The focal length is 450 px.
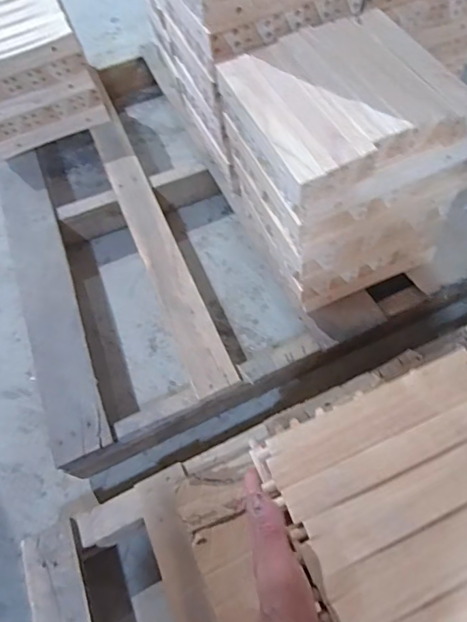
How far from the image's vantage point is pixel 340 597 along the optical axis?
1.356 ft

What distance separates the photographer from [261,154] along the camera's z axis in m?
0.58

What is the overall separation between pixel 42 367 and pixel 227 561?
0.42 m

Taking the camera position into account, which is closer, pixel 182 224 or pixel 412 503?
pixel 412 503

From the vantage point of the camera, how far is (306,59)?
1.966 feet

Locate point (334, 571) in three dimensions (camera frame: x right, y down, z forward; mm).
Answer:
(95, 242, 423)

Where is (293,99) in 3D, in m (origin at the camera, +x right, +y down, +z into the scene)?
(0.078, -0.271, 0.563)

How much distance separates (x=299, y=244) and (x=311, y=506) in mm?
320

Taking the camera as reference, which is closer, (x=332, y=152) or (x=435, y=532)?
(x=435, y=532)

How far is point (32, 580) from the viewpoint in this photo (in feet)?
2.09

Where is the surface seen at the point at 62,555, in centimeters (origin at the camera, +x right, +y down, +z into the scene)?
(-23.3, 33.6, 65.0)

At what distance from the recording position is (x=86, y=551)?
0.68m

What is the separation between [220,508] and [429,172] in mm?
537

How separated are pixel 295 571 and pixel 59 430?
1.516 ft

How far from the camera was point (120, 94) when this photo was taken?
50.43 inches

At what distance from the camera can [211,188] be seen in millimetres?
1032

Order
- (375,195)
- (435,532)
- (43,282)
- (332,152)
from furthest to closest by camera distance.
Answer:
1. (43,282)
2. (375,195)
3. (332,152)
4. (435,532)

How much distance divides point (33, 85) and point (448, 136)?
0.82 metres

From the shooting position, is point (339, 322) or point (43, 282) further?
point (43, 282)

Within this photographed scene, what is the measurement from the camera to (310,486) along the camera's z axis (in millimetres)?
460

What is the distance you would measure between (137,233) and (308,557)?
63.7cm

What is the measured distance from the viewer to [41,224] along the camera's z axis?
92.1cm

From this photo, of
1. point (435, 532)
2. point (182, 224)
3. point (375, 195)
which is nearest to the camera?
point (435, 532)
